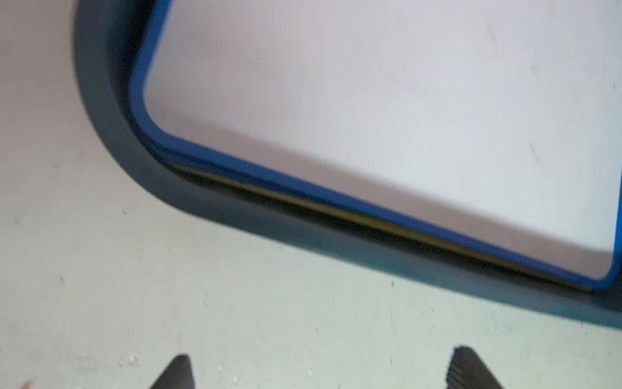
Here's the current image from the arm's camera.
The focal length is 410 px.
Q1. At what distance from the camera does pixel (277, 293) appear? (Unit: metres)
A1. 0.211 metres

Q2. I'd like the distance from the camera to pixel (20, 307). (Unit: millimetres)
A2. 168 millimetres

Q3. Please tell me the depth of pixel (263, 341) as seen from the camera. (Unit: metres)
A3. 0.209 metres

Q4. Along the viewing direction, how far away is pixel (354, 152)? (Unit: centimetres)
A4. 21.7 centimetres

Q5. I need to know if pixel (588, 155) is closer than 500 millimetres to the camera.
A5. yep

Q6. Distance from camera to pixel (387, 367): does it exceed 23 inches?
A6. nope

